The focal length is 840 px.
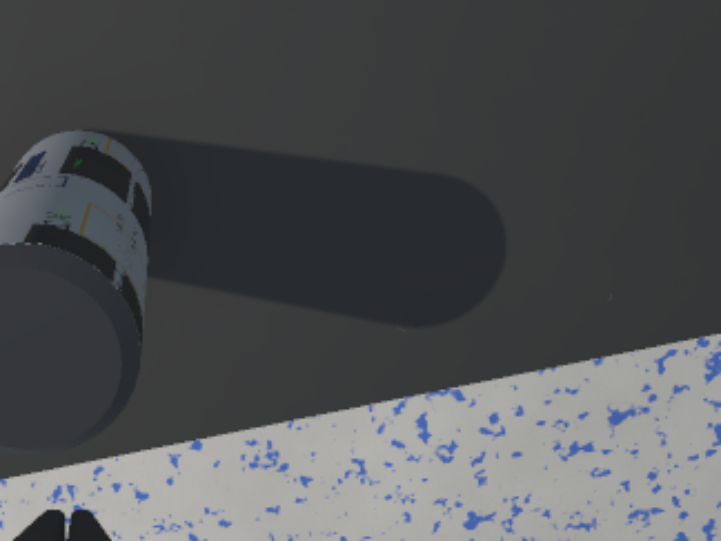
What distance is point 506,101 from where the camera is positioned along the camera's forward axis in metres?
0.322

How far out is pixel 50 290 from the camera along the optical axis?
17.3 centimetres

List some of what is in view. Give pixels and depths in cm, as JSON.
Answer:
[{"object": "can", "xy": [43, 301], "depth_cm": 17.4}]

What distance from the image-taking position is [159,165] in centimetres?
30.2

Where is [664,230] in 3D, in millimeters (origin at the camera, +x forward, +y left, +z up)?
(353, -107, 17)

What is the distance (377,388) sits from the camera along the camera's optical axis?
353mm

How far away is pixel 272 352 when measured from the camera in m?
0.339

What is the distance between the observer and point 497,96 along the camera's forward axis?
0.320m

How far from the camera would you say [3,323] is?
17.3 cm

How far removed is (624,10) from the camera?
12.56 inches
